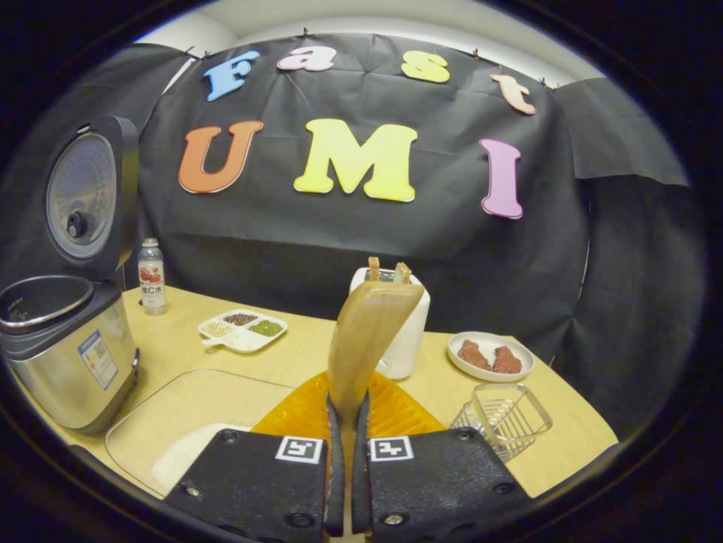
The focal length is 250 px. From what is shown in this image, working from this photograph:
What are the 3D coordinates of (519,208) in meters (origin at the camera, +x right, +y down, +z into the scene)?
(0.549, -0.246, 0.678)

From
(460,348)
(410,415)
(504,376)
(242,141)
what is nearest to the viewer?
(410,415)

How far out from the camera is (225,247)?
650 mm

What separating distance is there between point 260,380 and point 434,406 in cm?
25.9

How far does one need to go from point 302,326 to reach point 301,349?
0.334 ft

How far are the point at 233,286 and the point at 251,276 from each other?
0.074 meters

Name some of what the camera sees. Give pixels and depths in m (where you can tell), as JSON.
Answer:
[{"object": "clear tray", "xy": [214, 395]}, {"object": "water bottle", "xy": [152, 276]}, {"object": "white toaster", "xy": [404, 340], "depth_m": 0.336}, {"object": "cooker", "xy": [63, 354]}, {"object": "wooden spoon", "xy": [370, 328], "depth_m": 0.090}, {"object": "wire basket", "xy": [504, 418]}]

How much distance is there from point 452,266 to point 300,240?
1.529 feet

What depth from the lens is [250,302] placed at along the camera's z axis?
683mm

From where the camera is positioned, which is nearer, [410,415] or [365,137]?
[410,415]

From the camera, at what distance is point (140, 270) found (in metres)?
0.355

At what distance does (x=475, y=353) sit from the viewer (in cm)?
43.5

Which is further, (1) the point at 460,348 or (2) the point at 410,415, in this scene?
(1) the point at 460,348

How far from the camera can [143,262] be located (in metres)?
0.356

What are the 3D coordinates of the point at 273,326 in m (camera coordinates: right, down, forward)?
(-0.181, 0.131, 0.467)

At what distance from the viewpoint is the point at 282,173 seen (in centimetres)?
64.6

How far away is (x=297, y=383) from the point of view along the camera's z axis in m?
0.307

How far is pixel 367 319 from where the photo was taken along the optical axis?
9.0 centimetres
